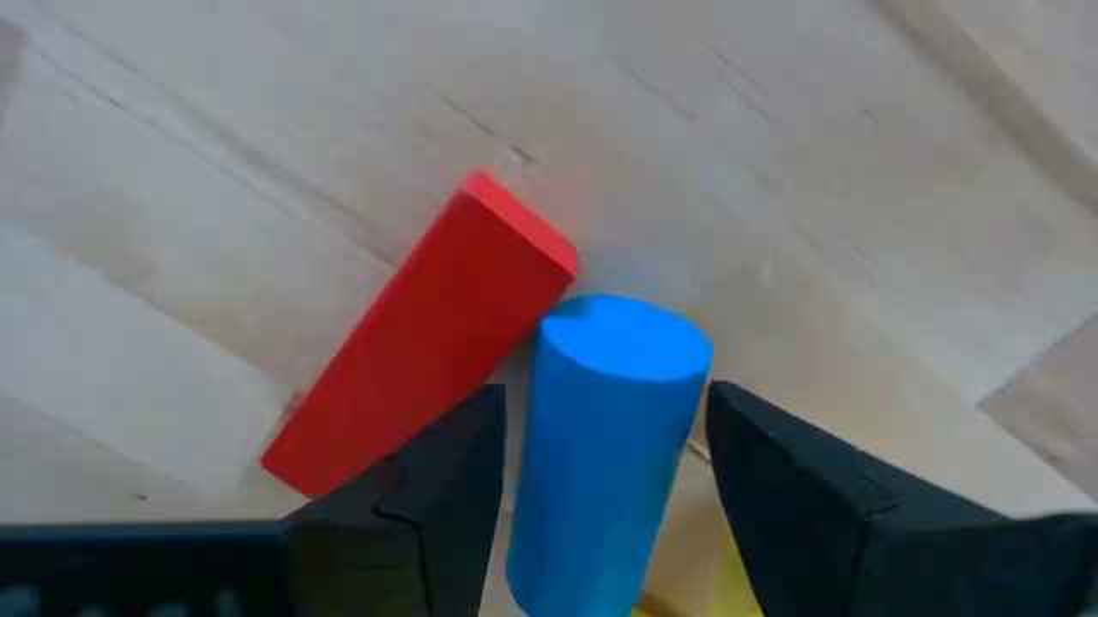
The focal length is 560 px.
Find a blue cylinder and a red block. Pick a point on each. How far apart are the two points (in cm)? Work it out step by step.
Blue cylinder: pixel (599, 436), depth ≈ 9.0 cm
Red block: pixel (412, 371), depth ≈ 10.4 cm
Difference in the image plane ≈ 3.5 cm
Depth difference = 10.4 - 9.0 = 1.4 cm
Total distance = √(difference in the image plane² + depth difference²) = √(3.5² + 1.4²) = 3.8 cm
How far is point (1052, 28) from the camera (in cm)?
8.8
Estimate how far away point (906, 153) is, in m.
0.10
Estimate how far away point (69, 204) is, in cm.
10.6
